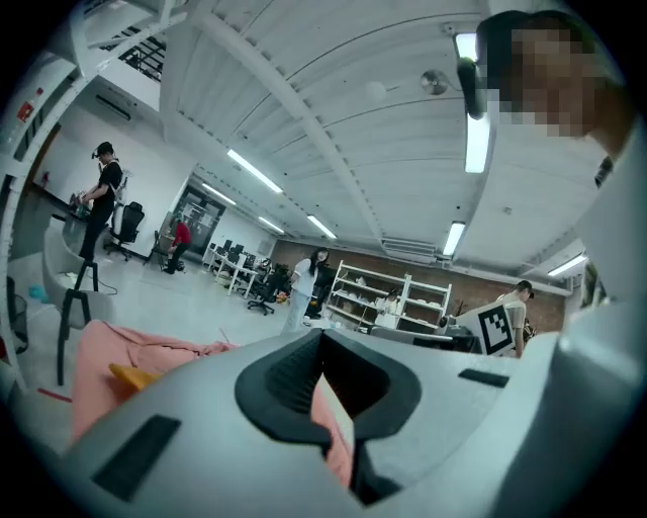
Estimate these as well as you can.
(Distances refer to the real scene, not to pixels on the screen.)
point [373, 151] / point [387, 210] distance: 145 centimetres
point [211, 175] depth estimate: 367 centimetres
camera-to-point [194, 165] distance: 290 centimetres
